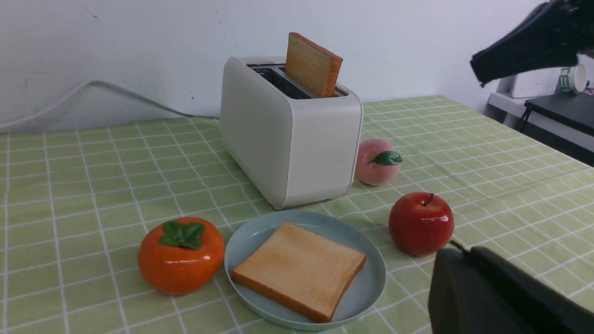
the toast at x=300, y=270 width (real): 4.3 inches
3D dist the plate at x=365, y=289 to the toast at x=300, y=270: 3.2 inches
